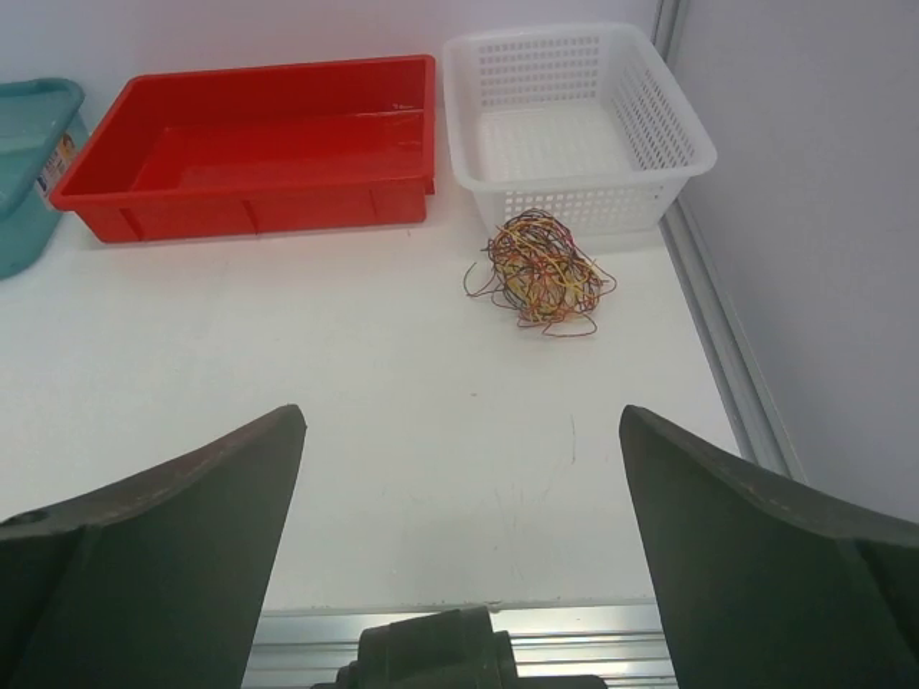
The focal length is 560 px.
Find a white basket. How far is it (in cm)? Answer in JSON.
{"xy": [572, 122], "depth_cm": 80.3}
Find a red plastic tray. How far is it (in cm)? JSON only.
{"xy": [292, 147], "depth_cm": 79.6}
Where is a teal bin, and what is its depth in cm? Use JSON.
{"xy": [33, 171], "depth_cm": 65.6}
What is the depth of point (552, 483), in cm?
47.0
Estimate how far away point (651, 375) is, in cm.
53.3
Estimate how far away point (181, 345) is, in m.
0.585
